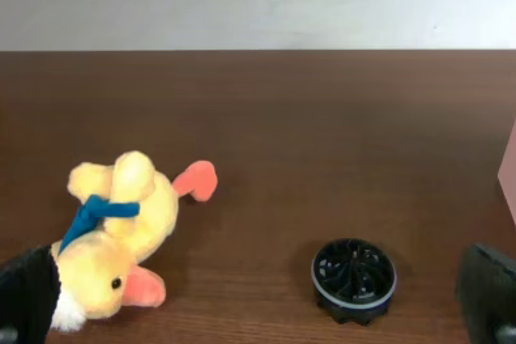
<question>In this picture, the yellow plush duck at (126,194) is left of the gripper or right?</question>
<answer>Left, no doubt.</answer>
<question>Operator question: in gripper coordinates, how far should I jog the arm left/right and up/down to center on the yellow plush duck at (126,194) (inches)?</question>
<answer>It's 3.4 in left and 3.7 in down in the gripper's frame.</answer>
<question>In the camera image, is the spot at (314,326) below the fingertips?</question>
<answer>Yes.</answer>
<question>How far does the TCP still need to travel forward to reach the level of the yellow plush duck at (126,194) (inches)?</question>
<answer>Roughly 6.1 in ahead of the tips.</answer>
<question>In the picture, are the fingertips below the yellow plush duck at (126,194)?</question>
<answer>Yes.</answer>
